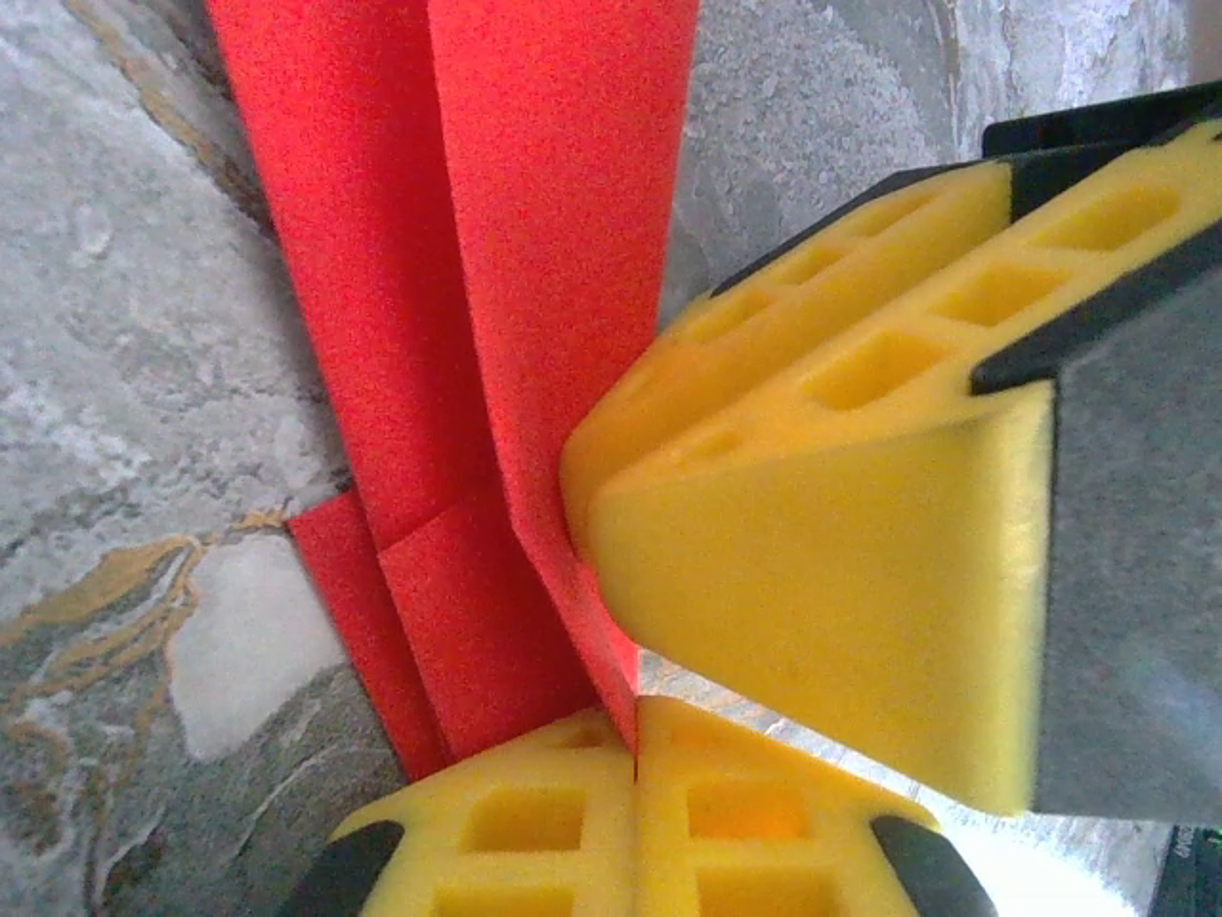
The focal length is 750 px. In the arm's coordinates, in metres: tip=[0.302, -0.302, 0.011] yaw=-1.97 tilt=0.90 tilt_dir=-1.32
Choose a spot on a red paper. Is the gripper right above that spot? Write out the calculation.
Red paper: at (554, 230)
Where the gripper would land: (596, 730)
Error right in the image ~ -0.015 m
Error up in the image ~ 0.060 m
Image right, in the arm's axes = (cos(yaw), sin(yaw)) = (cos(-1.97), sin(-1.97)) = (-0.389, -0.921)
Image up, in the arm's axes = (-sin(yaw), cos(yaw)) = (0.921, -0.389)
Move = error right * image right + error up * image up = -0.015 * (-0.389, -0.921) + 0.060 * (0.921, -0.389) = (0.061, -0.010) m
Goal = tip + move = (0.302, -0.302) + (0.061, -0.010) = (0.363, -0.312) m
Length of the move = sqrt(0.061**2 + (-0.010)**2) = 0.062 m
Lined up (within 0.02 m)? 0.062 >= 0.02, so no
